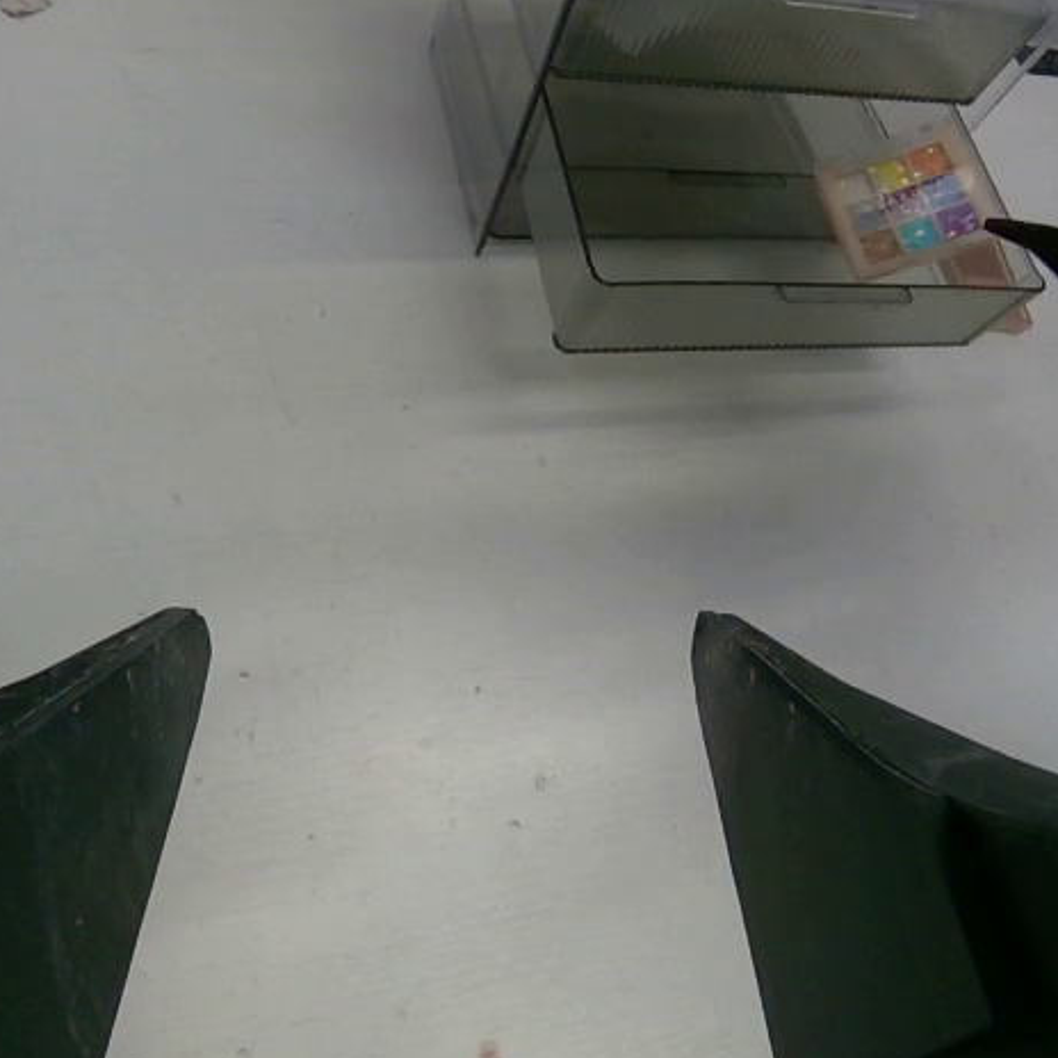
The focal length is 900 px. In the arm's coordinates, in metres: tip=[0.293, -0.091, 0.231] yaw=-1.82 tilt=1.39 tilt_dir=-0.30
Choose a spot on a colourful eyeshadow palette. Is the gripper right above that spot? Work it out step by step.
Colourful eyeshadow palette: at (913, 204)
Where the gripper would land: (312, 842)
Offset right in the image ≈ 0.266 m
Offset up in the image ≈ 0.306 m
Image right, in the arm's axes = (cos(yaw), sin(yaw)) = (cos(-1.82), sin(-1.82)) = (-0.247, -0.969)
Image up, in the arm's axes = (-sin(yaw), cos(yaw)) = (0.969, -0.247)
Move = offset right × image right + offset up × image up = 0.266 × (-0.247, -0.969) + 0.306 × (0.969, -0.247) = (0.231, -0.333) m
New position = tip + move = (0.293, -0.091) + (0.231, -0.333) = (0.524, -0.424) m
Distance to move = √(0.231² + (-0.333)²) = 0.405 m
Lined up (within 0.02 m)? 0.405 ≥ 0.02, so no
